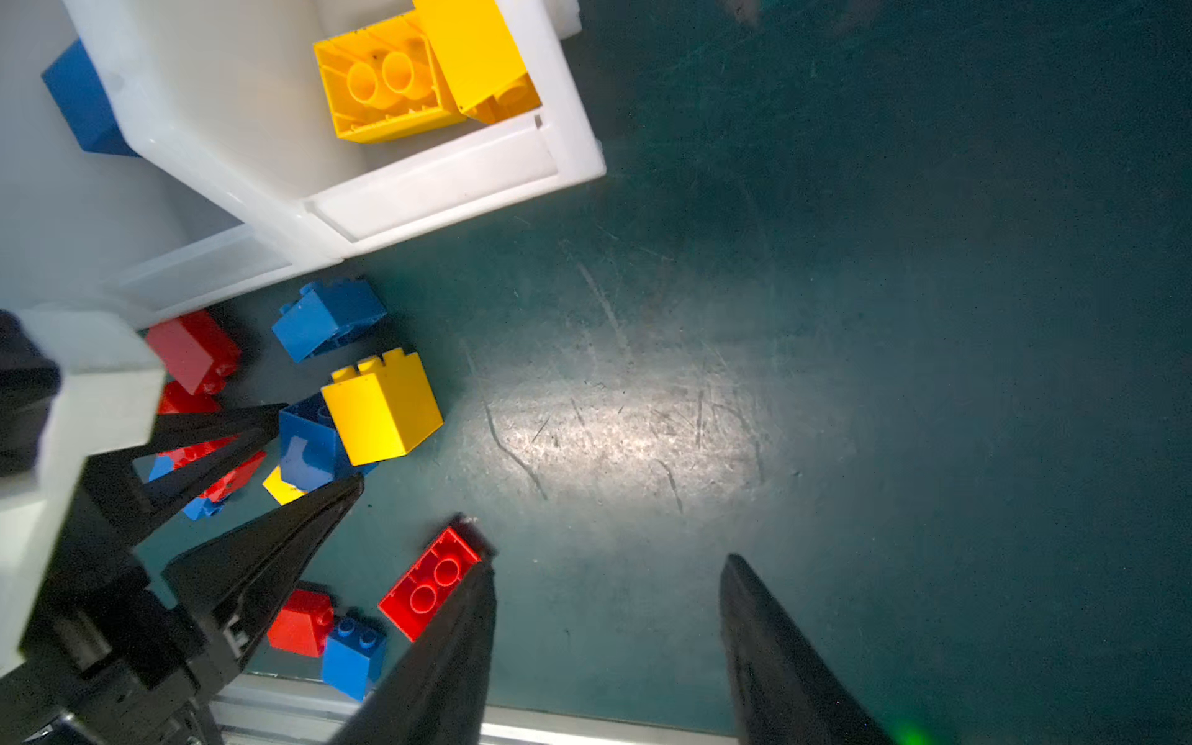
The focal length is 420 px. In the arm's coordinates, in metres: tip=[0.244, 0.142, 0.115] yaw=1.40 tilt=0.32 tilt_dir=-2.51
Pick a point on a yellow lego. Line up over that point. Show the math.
Yellow lego: pixel (379, 397)
Spot straight below the gripper: (644, 408)
Gap right in the image ≈ -0.117 m
Gap up in the image ≈ 0.007 m
Image right, in the arm's axes = (cos(yaw), sin(yaw)) = (cos(1.40), sin(1.40)) = (0.170, 0.985)
Image up, in the arm's axes = (-sin(yaw), cos(yaw)) = (-0.985, 0.170)
Move = gap right × image right + gap up × image up = -0.117 × (0.170, 0.985) + 0.007 × (-0.985, 0.170) = (-0.027, -0.114) m
Target = tip + move = (0.244, 0.142) + (-0.027, -0.114) = (0.217, 0.028) m
Length of the move = √((-0.027)² + (-0.114)²) = 0.117 m
Lined up before moving (within 0.02 m)? 0.117 ≥ 0.02, so no
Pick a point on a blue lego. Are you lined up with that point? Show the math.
Blue lego: pixel (337, 311)
Spot straight below the gripper: (644, 408)
Gap right in the image ≈ -0.135 m
Gap up in the image ≈ 0.043 m
Image right, in the arm's axes = (cos(yaw), sin(yaw)) = (cos(1.40), sin(1.40)) = (0.170, 0.985)
Image up, in the arm's axes = (-sin(yaw), cos(yaw)) = (-0.985, 0.170)
Move = gap right × image right + gap up × image up = -0.135 × (0.170, 0.985) + 0.043 × (-0.985, 0.170) = (-0.065, -0.126) m
Target = tip + move = (0.244, 0.142) + (-0.065, -0.126) = (0.179, 0.016) m
Length of the move = √((-0.065)² + (-0.126)²) = 0.142 m
Lined up (within 0.02 m)? 0.142 ≥ 0.02, so no
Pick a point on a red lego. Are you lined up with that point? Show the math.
Red lego: pixel (416, 598)
Spot straight below the gripper: (644, 408)
Gap right in the image ≈ -0.116 m
Gap up in the image ≈ -0.102 m
Image right, in the arm's axes = (cos(yaw), sin(yaw)) = (cos(1.40), sin(1.40)) = (0.170, 0.985)
Image up, in the arm's axes = (-sin(yaw), cos(yaw)) = (-0.985, 0.170)
Move = gap right × image right + gap up × image up = -0.116 × (0.170, 0.985) + (-0.102) × (-0.985, 0.170) = (0.081, -0.132) m
Target = tip + move = (0.244, 0.142) + (0.081, -0.132) = (0.325, 0.010) m
Length of the move = √(0.081² + (-0.132)²) = 0.155 m
Lined up (within 0.02 m)? 0.155 ≥ 0.02, so no
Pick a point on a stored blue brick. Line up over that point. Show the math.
Stored blue brick: pixel (354, 655)
Spot straight below the gripper: (644, 408)
Gap right in the image ≈ -0.173 m
Gap up in the image ≈ -0.163 m
Image right, in the arm's axes = (cos(yaw), sin(yaw)) = (cos(1.40), sin(1.40)) = (0.170, 0.985)
Image up, in the arm's axes = (-sin(yaw), cos(yaw)) = (-0.985, 0.170)
Move = gap right × image right + gap up × image up = -0.173 × (0.170, 0.985) + (-0.163) × (-0.985, 0.170) = (0.131, -0.198) m
Target = tip + move = (0.244, 0.142) + (0.131, -0.198) = (0.375, -0.056) m
Length of the move = √(0.131² + (-0.198)²) = 0.237 m
Lined up before moving (within 0.02 m)? 0.237 ≥ 0.02, so no
